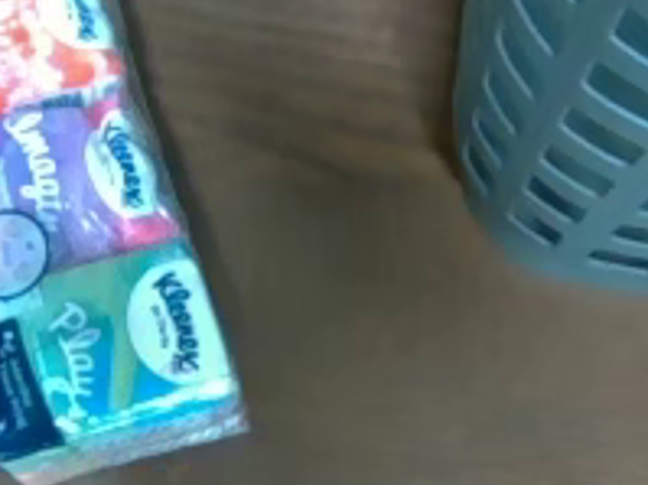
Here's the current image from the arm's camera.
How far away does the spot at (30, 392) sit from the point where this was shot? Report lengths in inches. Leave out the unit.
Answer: 11.5
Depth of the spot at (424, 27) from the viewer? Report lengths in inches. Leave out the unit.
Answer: 16.6
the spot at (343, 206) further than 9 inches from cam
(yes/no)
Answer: yes
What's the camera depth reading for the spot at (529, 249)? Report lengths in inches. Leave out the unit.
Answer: 14.6
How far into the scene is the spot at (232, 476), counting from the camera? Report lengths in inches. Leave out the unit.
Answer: 13.5
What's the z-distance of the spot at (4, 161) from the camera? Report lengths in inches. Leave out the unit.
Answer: 12.2
